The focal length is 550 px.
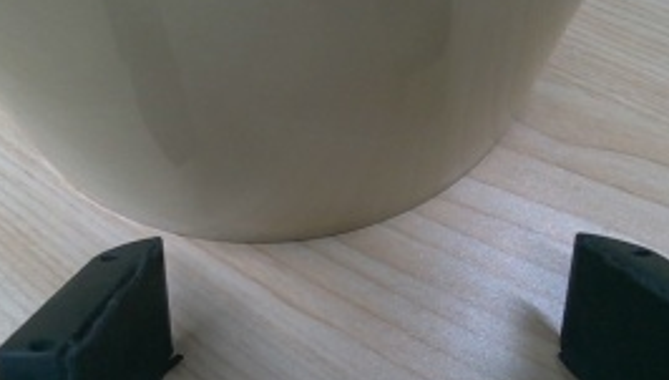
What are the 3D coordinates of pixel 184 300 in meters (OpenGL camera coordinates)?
(-0.030, -0.022, -0.106)

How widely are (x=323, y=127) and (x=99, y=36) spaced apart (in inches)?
1.30

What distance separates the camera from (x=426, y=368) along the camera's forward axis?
100mm

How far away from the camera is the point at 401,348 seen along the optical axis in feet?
0.334

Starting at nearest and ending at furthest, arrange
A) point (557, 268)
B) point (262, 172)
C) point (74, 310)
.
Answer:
point (74, 310), point (262, 172), point (557, 268)

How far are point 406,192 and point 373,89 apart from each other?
36mm

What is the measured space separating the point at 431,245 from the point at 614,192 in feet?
0.143

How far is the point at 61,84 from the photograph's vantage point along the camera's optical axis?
0.078m

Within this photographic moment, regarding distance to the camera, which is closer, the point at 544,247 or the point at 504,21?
the point at 504,21

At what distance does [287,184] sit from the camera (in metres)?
0.096

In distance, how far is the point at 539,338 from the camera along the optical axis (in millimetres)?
103

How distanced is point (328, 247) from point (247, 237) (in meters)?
0.017

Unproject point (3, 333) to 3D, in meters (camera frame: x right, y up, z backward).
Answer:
(-0.064, -0.028, -0.102)

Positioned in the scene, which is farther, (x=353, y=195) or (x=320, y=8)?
(x=353, y=195)

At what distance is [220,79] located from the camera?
72 mm

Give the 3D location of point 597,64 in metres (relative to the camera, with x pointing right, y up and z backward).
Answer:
(0.067, 0.032, -0.144)

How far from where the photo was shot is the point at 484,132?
0.112m

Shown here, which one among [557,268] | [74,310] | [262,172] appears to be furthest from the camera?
[557,268]

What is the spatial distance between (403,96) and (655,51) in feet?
0.325

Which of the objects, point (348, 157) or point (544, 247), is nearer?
point (348, 157)

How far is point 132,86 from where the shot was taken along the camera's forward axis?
7.4cm

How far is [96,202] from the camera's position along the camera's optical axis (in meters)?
0.119

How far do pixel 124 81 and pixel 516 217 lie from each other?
0.273 feet
